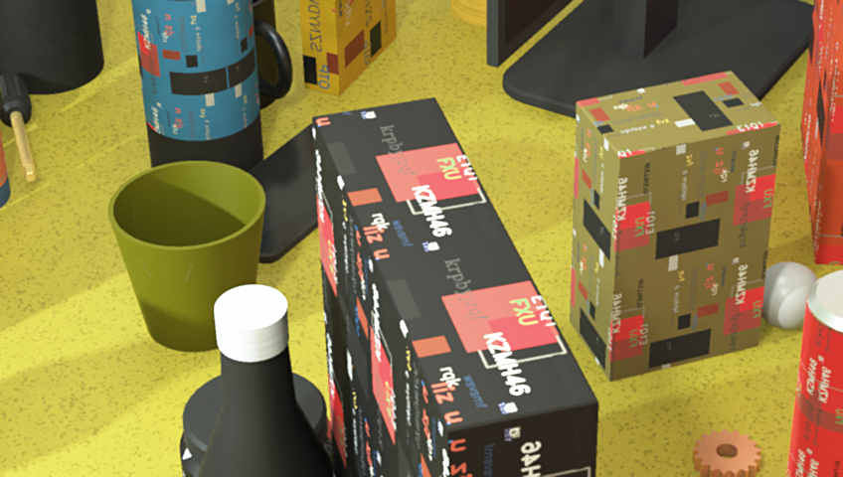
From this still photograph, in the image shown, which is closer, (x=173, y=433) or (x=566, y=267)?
(x=173, y=433)

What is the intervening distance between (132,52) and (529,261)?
38.8 centimetres

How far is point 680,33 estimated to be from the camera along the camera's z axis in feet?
4.72

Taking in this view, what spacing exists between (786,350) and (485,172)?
258mm

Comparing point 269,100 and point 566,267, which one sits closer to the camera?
point 566,267

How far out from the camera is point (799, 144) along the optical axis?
1.33 metres

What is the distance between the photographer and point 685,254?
43.21 inches

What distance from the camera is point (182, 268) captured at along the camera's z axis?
111.4 cm

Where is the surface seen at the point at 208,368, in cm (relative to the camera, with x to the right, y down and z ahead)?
(-12.4, 7.6, 115.1)

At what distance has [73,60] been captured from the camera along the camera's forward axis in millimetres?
1398

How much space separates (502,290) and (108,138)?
2.275ft

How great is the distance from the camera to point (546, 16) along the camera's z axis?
122.3cm

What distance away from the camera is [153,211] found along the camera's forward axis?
1179 millimetres

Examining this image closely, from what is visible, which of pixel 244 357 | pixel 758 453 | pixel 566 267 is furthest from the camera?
pixel 566 267

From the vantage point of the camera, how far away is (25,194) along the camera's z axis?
4.275 feet

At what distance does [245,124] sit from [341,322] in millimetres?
478

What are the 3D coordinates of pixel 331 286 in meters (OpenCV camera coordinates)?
(-0.038, 0.021, 0.840)
